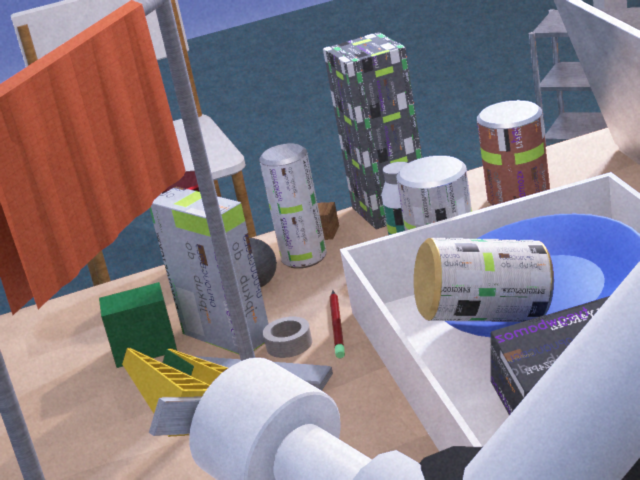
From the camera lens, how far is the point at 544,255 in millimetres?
1091

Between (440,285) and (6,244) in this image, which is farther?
(440,285)

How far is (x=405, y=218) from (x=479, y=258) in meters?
0.24

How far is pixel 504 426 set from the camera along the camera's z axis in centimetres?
67.2

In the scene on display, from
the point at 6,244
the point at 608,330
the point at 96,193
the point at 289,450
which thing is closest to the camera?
the point at 608,330

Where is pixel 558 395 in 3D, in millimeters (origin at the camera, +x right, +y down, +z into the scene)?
(127, 83, 656)

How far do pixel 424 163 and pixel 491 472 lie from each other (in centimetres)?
68.8

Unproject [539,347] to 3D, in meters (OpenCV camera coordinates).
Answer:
(0.182, 0.089, 1.018)

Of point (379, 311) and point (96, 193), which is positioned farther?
point (379, 311)

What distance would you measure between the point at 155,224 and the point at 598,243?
17.26 inches

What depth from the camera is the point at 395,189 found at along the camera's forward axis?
4.400 feet

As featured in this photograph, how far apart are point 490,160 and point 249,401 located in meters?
0.72

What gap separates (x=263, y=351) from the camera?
123.9 centimetres

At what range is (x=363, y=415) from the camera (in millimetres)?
1109

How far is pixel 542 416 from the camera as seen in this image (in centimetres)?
65.4

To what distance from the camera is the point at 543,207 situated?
1.28 m

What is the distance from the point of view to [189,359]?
848 mm
